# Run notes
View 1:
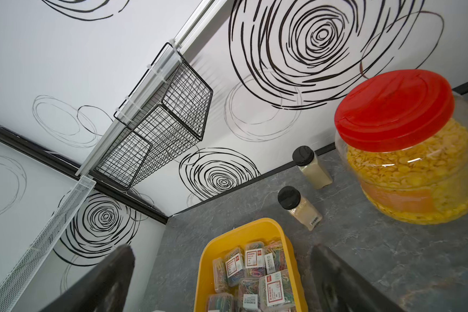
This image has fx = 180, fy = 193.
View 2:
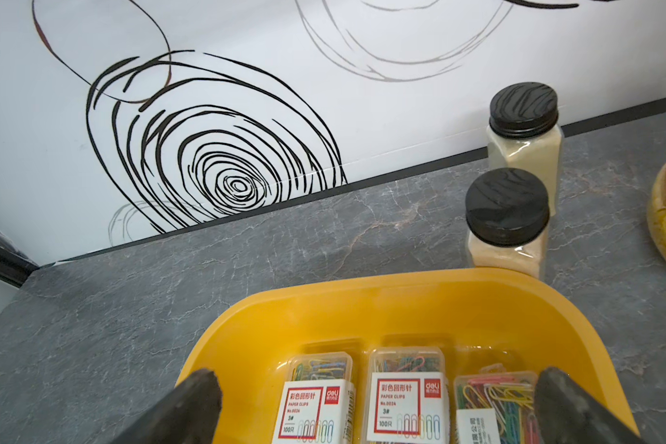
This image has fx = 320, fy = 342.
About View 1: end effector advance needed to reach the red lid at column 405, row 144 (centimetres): 11.8
